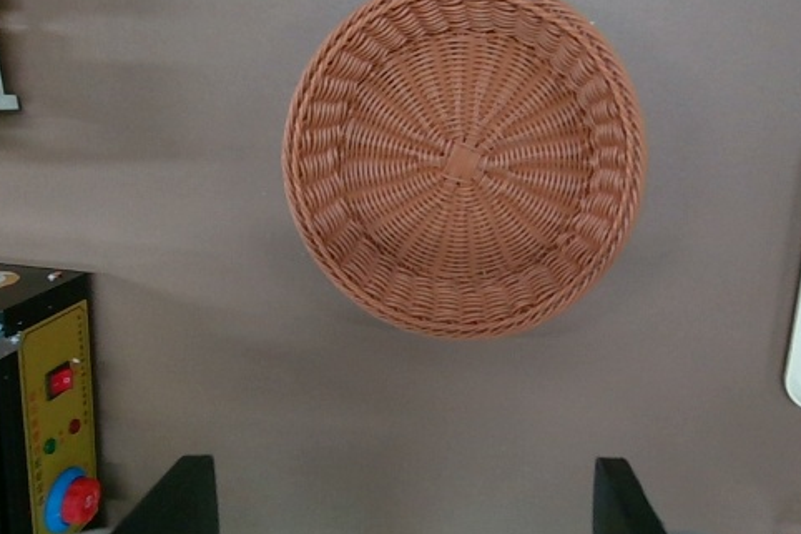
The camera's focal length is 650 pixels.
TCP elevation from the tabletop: 43.2cm
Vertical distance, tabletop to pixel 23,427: 10.2cm
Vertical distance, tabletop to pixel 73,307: 3.3cm
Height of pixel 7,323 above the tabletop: 11.0cm
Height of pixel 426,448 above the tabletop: 0.0cm
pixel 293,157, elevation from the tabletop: 5.5cm
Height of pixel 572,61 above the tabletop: 3.7cm
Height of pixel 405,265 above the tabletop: 1.6cm
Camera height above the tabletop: 57.8cm
